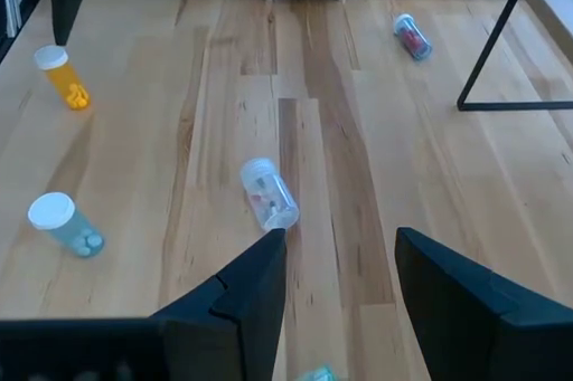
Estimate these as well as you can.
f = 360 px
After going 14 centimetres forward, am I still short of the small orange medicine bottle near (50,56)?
Yep.
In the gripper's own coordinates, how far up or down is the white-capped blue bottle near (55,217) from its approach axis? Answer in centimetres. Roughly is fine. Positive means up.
-5
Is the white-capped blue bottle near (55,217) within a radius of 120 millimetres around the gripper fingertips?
Nope.
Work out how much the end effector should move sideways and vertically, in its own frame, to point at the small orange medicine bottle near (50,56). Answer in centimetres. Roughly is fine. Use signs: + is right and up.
-25, 5
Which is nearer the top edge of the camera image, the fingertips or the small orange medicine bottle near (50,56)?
The small orange medicine bottle near (50,56).
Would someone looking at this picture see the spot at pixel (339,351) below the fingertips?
Yep.
